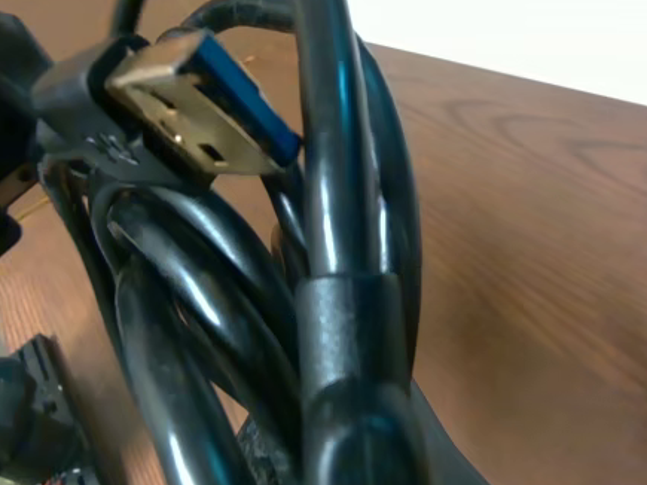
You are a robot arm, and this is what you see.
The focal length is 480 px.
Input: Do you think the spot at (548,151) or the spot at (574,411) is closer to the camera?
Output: the spot at (574,411)
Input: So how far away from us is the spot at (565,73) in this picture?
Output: 25.3 in
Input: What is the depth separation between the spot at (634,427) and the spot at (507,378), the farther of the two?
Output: 2.2 in
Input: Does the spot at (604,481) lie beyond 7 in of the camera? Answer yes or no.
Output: yes
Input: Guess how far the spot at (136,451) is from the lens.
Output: 20.0 in
